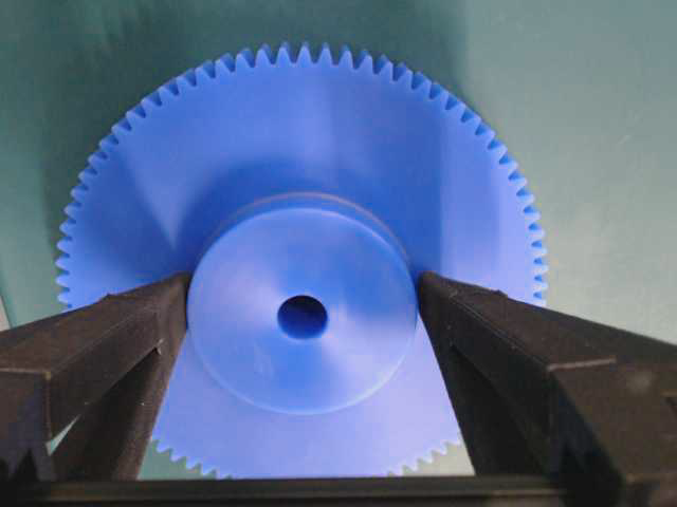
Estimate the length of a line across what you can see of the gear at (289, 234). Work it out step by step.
True size ≈ 12.2 cm
Opposite edges: (183, 74), (433, 450)
Apparent size = √((433 − 183)² + (450 − 74)²) = 452 px
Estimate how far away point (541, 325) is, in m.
0.112
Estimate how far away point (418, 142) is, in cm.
16.1
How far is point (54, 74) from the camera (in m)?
0.166
